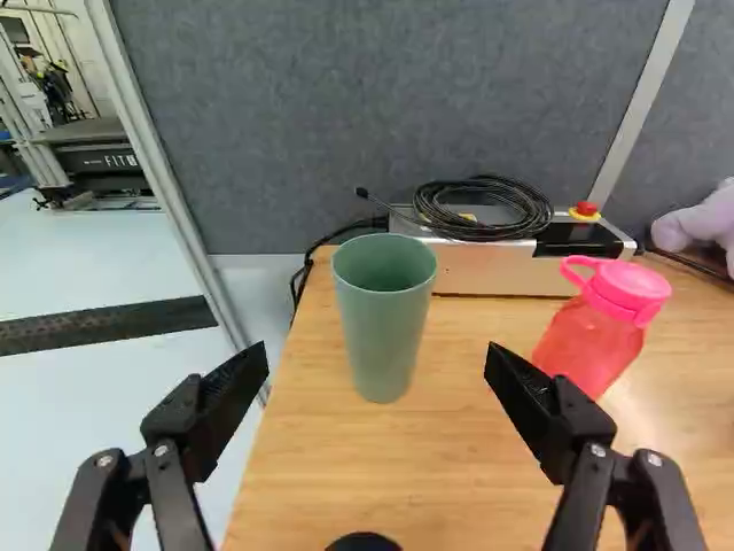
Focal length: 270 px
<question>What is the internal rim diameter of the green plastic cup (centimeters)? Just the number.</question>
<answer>8.5</answer>
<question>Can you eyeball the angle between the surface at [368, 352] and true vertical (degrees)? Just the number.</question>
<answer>4</answer>
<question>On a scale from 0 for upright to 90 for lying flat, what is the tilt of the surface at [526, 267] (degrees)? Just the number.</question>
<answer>2</answer>
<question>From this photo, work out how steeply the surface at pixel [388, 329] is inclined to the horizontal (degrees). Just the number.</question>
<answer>86</answer>
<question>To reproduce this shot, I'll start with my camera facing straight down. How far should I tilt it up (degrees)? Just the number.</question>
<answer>54</answer>
